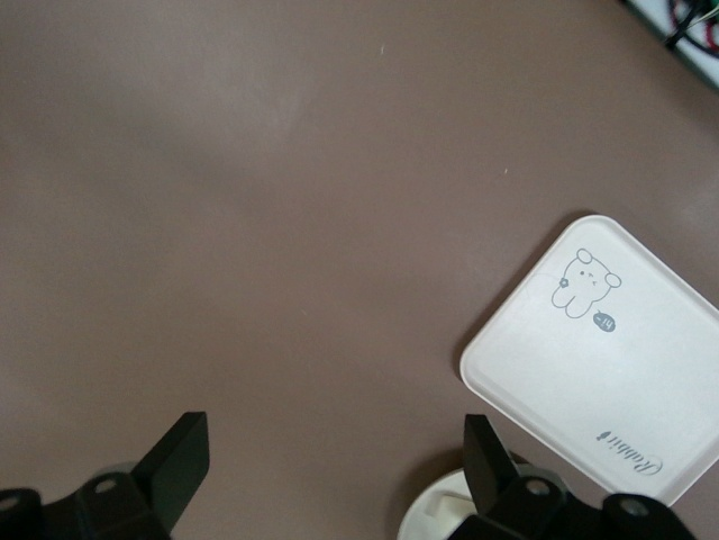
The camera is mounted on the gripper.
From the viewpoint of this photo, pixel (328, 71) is 401 millimetres away.
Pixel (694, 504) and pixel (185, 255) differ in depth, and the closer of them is pixel (185, 255).
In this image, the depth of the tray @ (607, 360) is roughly 465 millimetres.
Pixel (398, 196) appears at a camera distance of 426 millimetres.
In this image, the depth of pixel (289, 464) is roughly 478 millimetres.
